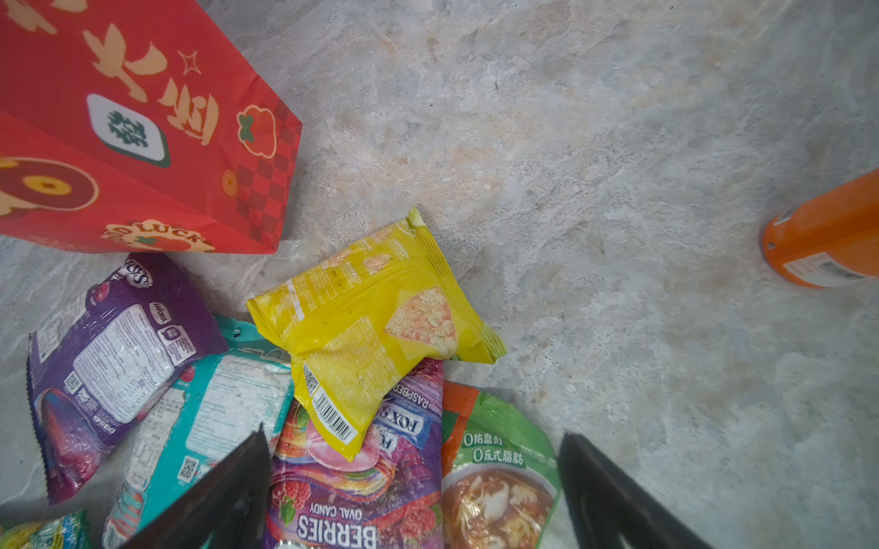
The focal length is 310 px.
If only the left half of the picture were kept, would the teal packet at x=230, y=393 be cropped out?
=> no
Suppose the teal packet at x=230, y=393 and the yellow plastic packet at x=377, y=309 swapped positions. From the camera's view, which side of the yellow plastic packet at x=377, y=309 would the teal packet at x=230, y=393 sit on, right or left?
=> right
Sweeping a ruler's edge bottom-to-top across the picture, which object does it meet first, the yellow plastic packet at x=377, y=309 or the teal packet at x=230, y=393?
=> the teal packet
